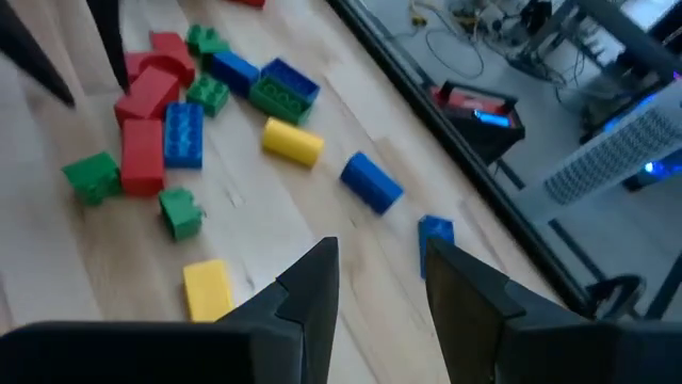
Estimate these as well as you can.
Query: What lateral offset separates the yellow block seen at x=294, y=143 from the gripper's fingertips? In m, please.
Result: left by 0.063 meters
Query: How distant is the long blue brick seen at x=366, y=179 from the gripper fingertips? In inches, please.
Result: 9.8 inches
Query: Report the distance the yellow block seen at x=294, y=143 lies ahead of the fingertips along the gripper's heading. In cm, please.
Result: 25.1 centimeters
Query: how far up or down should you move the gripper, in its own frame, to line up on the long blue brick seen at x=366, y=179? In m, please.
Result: down by 0.056 meters
